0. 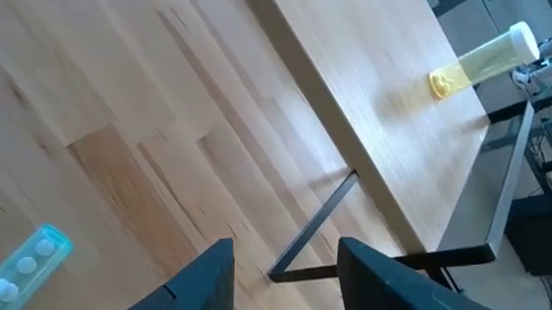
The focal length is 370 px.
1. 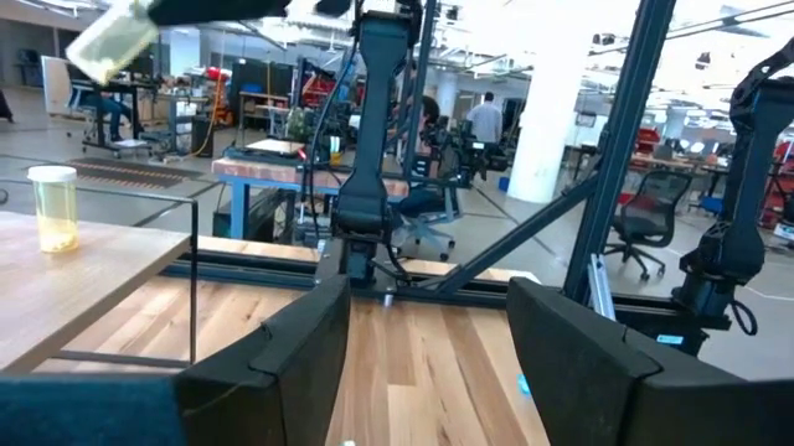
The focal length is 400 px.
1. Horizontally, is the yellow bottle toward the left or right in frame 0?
right
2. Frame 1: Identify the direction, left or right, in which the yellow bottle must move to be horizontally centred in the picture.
right
